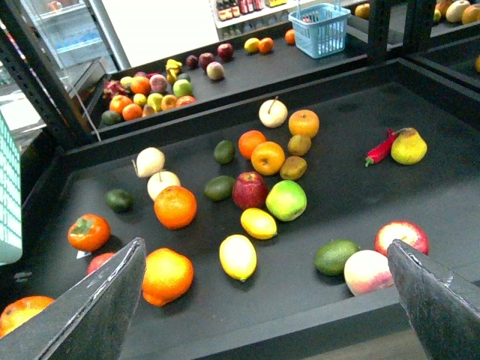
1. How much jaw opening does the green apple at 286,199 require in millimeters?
85 mm
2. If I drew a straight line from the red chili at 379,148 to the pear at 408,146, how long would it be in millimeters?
71 mm
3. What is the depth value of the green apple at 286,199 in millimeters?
607 mm
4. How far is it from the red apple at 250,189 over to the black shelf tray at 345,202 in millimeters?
209 mm
